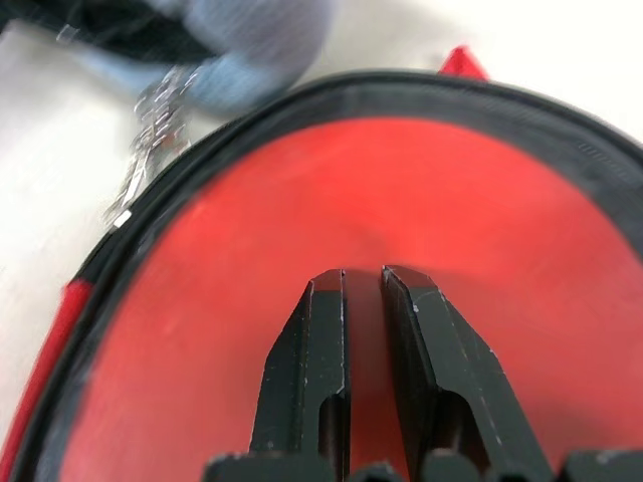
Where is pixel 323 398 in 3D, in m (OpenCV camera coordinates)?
(0.001, 0.023, 0.059)

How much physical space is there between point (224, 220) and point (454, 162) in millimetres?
70

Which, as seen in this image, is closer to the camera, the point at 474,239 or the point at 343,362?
the point at 343,362

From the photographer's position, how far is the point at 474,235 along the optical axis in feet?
0.366

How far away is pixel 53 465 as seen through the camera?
3.42 inches

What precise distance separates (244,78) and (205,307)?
0.070m

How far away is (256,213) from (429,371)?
66 mm

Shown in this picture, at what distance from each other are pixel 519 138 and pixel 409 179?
0.122 feet

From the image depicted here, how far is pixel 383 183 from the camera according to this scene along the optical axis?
0.377 feet

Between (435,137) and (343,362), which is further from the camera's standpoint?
(435,137)

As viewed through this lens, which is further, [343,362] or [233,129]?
[233,129]

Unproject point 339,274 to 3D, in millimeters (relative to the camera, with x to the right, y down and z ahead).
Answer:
(5, 8, 94)

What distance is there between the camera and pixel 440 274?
0.345 ft

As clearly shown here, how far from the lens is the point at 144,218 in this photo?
11.0 cm

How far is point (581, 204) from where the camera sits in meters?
0.115

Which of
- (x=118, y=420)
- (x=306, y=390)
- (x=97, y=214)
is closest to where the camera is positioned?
(x=306, y=390)

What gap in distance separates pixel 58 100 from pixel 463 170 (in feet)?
0.466

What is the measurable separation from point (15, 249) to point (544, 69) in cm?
19.2

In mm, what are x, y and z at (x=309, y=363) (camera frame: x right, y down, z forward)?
(-1, 20, 65)

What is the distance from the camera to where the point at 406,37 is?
152 mm

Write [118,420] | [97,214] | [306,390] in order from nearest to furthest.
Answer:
[306,390]
[118,420]
[97,214]

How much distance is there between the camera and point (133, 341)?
99 mm

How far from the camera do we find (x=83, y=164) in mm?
131
